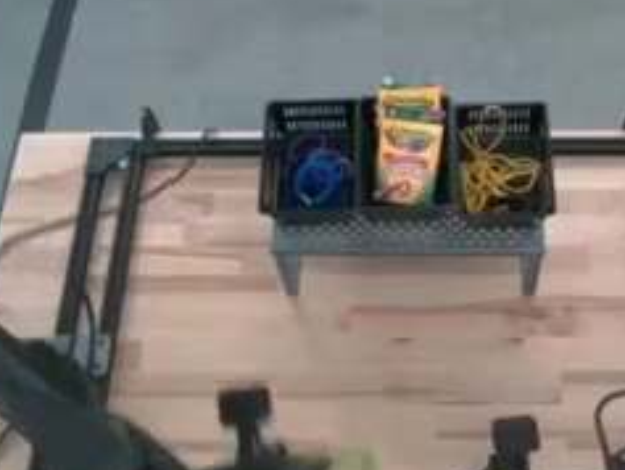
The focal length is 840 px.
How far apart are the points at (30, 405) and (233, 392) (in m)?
0.180
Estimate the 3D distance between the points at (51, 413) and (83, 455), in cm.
4.1
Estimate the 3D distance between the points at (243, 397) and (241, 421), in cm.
2.3
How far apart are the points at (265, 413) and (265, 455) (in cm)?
6.3
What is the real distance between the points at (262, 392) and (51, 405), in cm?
18.3
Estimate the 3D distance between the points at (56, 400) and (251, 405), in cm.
17.1
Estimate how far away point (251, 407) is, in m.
0.760
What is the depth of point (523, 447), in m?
0.850
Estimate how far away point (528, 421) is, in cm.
87.1
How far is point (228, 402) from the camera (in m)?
0.779
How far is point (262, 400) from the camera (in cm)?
76.4
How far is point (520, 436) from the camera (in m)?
0.849
